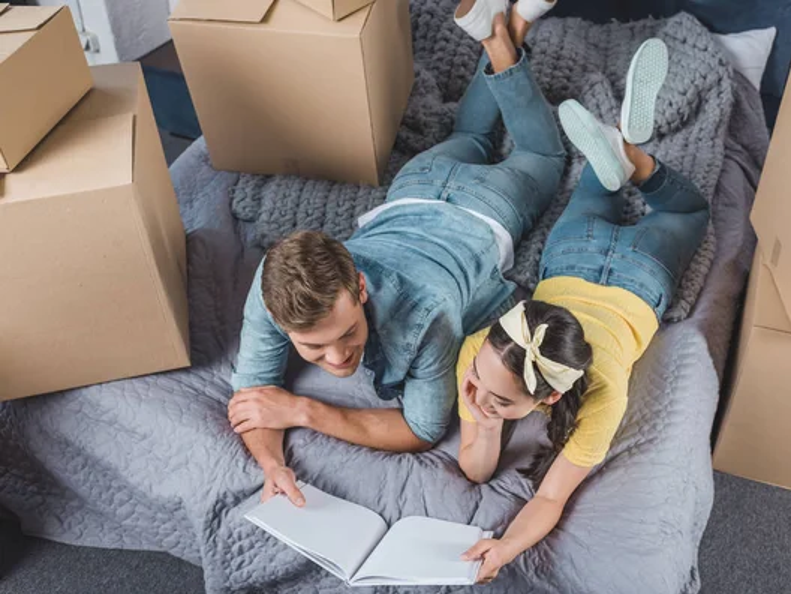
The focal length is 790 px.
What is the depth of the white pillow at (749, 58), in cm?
177.2
